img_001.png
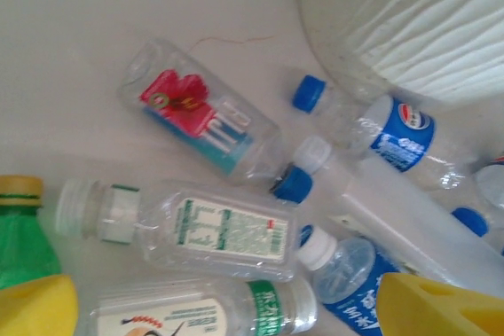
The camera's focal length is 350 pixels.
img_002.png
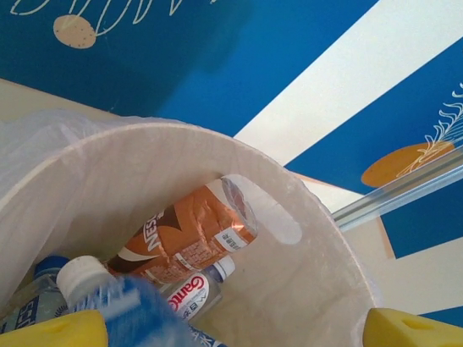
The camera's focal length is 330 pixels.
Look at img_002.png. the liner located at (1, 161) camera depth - 14.8 cm
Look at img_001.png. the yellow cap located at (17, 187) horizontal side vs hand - Left
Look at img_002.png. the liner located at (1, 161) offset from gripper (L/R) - Left: 10.5 cm
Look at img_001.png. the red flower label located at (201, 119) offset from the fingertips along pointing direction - 16.3 cm
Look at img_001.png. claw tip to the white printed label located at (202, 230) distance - 13.1 cm
